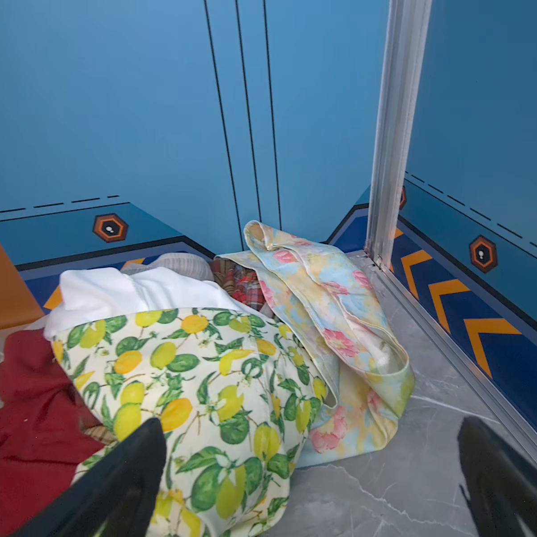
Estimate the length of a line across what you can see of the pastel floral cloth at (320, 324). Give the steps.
Real span ≈ 31.7 cm
Opposite edges: (287, 233), (367, 452)
Span in pixels = √((367 - 287)² + (452 - 233)²) = 233 px
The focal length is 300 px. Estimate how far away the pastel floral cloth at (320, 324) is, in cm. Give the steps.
Depth = focal length × real span / span in pixels = 300 × 31.7 / 233 = 40.8 cm
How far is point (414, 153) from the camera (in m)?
0.495
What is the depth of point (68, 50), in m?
0.346
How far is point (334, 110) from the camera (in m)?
0.482
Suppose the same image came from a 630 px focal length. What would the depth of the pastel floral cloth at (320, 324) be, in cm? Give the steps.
Depth = focal length × real span / span in pixels = 630 × 31.7 / 233 = 85.7 cm
